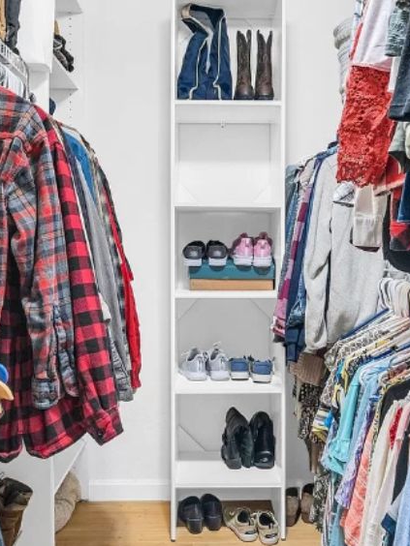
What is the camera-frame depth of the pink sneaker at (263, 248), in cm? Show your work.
Opposite edges: (263, 232), (262, 268)
Physical span across the line of sight ≈ 14.1 cm
Apparent span = √((263 − 262)² + (268 − 232)²) = 36 px
Focal length ≈ 780 px
Depth = focal length × physical span ÷ apparent span = 780 × 14.1 ÷ 36 = 305.5 cm
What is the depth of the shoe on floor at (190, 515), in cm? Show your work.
Opposite edges: (187, 496), (193, 534)
Physical span across the line of sight ≈ 14.8 cm
Apparent span = √((193 − 187)² + (534 − 496)²) = 38 px
Depth = focal length × physical span ÷ apparent span = 780 × 14.8 ÷ 38 = 303.8 cm
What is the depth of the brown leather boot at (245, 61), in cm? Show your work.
Opposite edges: (244, 31), (244, 100)
Physical span across the line of sight ≈ 27.0 cm
Apparent span = 100 − 31 = 69 px
Depth = focal length × physical span ÷ apparent span = 780 × 27.0 ÷ 69 = 305.2 cm
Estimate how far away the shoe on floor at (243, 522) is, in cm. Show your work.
Opposite edges: (242, 506), (242, 541)
Physical span across the line of sight ≈ 13.6 cm
Apparent span = 541 − 506 = 35 px
Depth = focal length × physical span ÷ apparent span = 780 × 13.6 ÷ 35 = 303.1 cm
